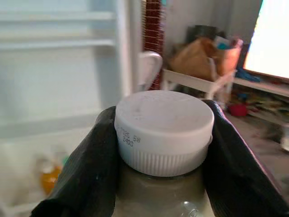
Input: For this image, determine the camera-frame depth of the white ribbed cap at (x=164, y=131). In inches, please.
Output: 2.3 in.
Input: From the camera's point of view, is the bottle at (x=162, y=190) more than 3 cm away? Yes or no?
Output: Yes.
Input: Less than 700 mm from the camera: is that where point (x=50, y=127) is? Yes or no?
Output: Yes.
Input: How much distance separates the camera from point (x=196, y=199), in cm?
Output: 6.9 cm.
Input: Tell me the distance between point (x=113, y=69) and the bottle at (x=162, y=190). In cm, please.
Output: 35.7 cm.
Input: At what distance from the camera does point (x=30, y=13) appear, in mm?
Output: 353 mm.
